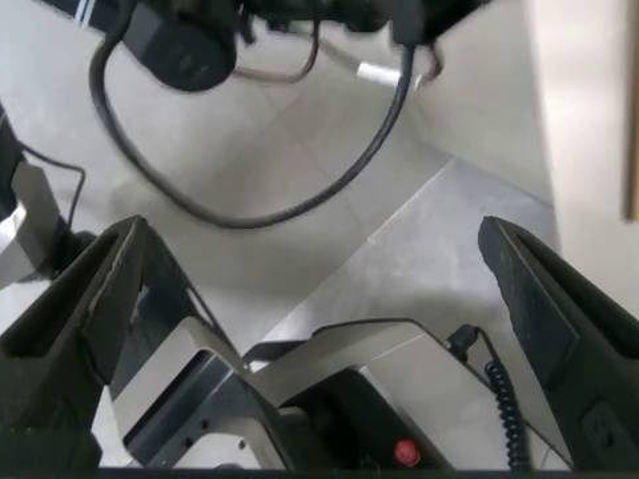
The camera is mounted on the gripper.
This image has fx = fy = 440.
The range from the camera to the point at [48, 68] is 57.2 centimeters.
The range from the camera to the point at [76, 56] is 57.9 centimeters.
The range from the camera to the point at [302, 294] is 100.7 centimeters.
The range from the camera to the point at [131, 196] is 70.3 centimeters.
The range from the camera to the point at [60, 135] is 61.6 centimeters.
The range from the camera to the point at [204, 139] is 73.1 centimeters.
